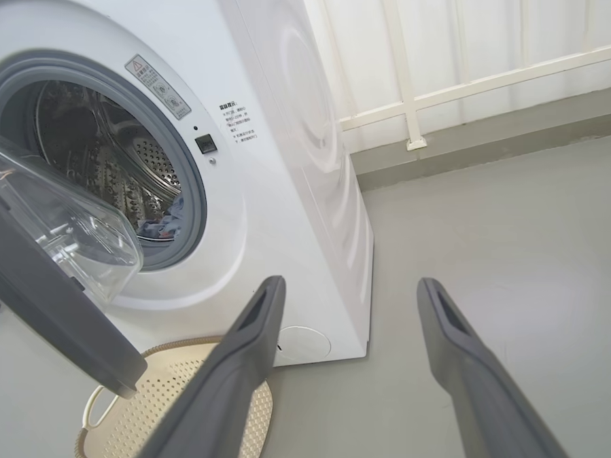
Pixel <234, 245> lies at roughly 0.47 m from the camera.
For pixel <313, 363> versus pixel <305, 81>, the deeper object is pixel <313, 363>.
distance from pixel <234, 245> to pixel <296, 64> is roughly 0.27 m
